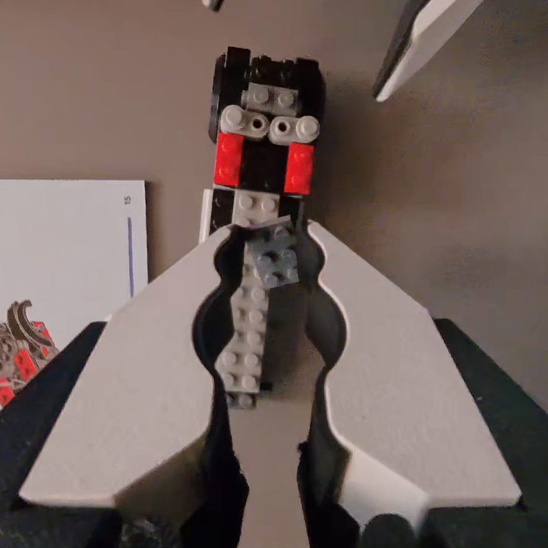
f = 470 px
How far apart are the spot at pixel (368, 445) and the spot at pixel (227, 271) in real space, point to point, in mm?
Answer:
Approximately 67 millimeters.
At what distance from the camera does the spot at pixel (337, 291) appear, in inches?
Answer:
Around 4.1 inches.
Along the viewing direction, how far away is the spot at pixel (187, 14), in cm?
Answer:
17.7 centimeters.
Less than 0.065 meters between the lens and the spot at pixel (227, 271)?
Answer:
no
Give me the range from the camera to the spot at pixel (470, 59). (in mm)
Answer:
That's 193 millimeters.
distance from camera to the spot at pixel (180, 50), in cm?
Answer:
Approximately 17.7 centimeters.
